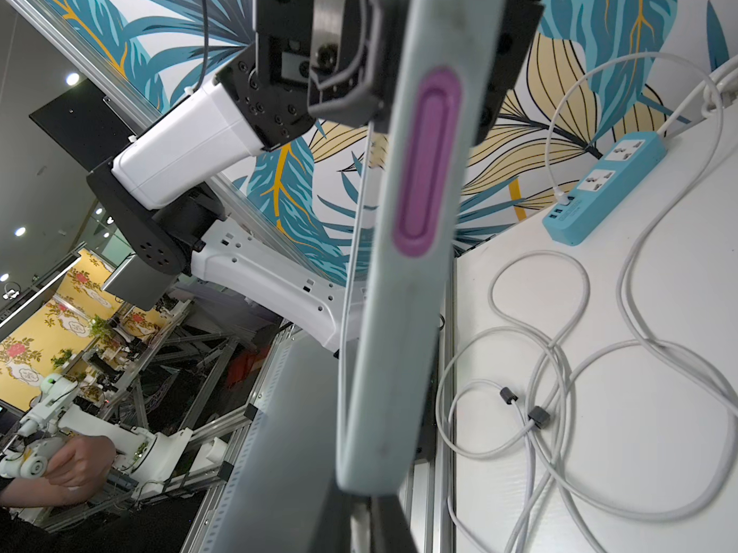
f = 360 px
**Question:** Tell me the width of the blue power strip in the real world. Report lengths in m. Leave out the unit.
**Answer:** 0.053

